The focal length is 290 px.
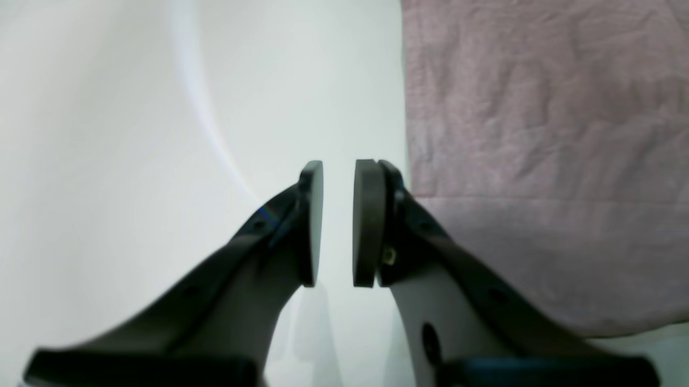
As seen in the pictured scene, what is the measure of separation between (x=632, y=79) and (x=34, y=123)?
0.64 metres

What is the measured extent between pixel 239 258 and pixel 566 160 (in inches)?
11.05

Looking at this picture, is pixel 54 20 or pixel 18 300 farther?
pixel 54 20

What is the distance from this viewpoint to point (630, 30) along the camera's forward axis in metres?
0.29

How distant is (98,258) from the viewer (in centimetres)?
26.2

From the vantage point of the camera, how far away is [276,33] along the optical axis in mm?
345

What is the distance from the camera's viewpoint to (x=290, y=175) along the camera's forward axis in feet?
0.90

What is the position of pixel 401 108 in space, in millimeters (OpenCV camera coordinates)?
(50, -86, 287)

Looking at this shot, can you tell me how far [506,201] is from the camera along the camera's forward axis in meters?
0.24

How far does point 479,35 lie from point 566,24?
90 mm

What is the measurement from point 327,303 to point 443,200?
0.13 meters

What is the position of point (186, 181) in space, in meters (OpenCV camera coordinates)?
(-0.158, -0.014, 0.282)

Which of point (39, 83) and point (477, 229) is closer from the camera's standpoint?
point (477, 229)

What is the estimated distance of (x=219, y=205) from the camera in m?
0.27

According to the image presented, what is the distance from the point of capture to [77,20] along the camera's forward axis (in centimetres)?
40.0

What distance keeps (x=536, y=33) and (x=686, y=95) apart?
0.14 metres

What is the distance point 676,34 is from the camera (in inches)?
11.18

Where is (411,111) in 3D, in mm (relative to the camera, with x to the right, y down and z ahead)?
(59, -83, 284)

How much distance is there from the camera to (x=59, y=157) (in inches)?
12.24

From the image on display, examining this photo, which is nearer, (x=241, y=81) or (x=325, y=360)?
(x=325, y=360)

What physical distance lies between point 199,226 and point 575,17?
433 mm
